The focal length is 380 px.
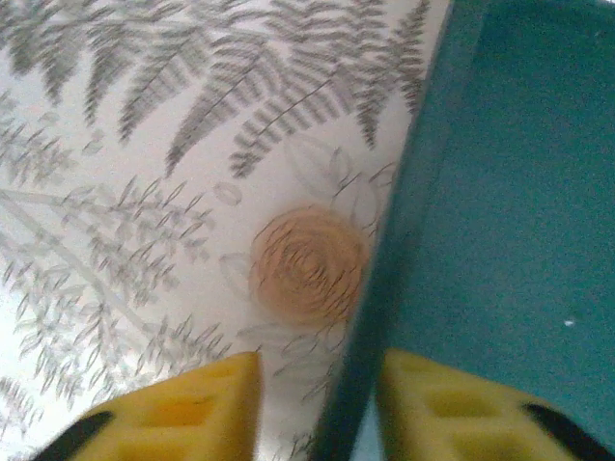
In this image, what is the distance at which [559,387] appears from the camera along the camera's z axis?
121 millimetres

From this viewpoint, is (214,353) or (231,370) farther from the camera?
(214,353)

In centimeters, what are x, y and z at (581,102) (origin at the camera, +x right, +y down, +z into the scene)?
(9.2, -4.3, 12.5)

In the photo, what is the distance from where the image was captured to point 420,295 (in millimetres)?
119

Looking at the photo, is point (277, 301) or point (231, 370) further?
point (277, 301)

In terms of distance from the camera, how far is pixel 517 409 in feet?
0.20

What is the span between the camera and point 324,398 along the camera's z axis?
0.394ft

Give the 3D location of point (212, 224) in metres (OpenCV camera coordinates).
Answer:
(-0.030, -0.002, 0.122)

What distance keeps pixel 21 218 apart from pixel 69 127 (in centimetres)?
3.3

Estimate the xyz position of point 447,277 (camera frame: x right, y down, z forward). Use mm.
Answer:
(45, 15, 120)

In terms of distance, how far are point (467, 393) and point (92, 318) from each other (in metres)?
0.11

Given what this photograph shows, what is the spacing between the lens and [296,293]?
12.2cm

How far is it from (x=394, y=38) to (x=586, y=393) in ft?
0.44

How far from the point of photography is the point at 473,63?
0.406ft

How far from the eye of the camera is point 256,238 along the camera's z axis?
0.12m

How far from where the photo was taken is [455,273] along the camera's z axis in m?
0.12

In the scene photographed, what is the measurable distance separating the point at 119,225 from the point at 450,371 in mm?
104

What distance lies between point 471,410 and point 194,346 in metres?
0.08

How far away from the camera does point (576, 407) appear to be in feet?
0.40

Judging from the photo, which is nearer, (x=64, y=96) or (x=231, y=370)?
(x=231, y=370)

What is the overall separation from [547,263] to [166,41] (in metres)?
0.15
